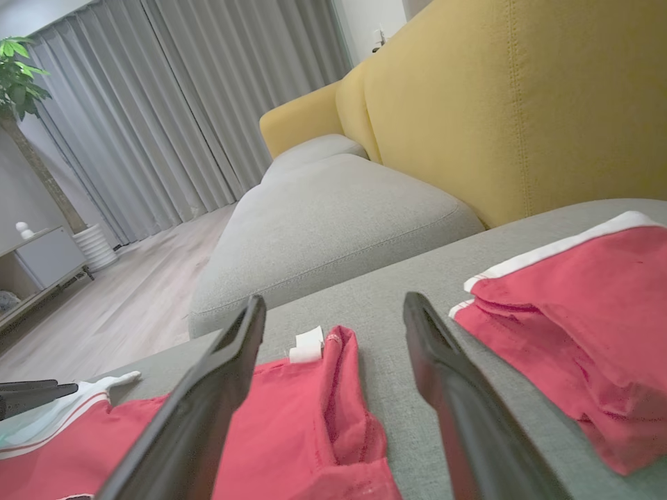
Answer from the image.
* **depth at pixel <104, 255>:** 297.5 cm.
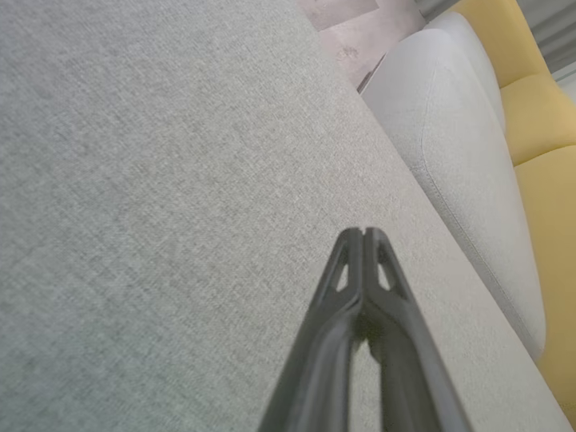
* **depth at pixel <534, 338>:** 68.9 cm.
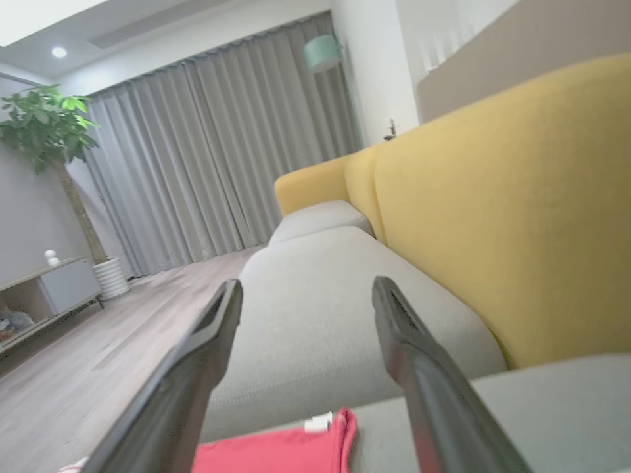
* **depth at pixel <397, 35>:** 162.7 cm.
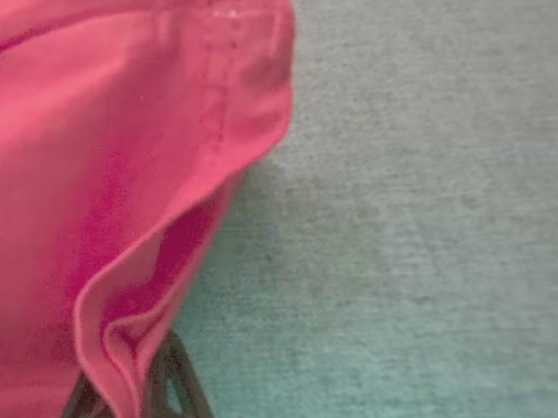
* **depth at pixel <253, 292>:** 11.0 cm.
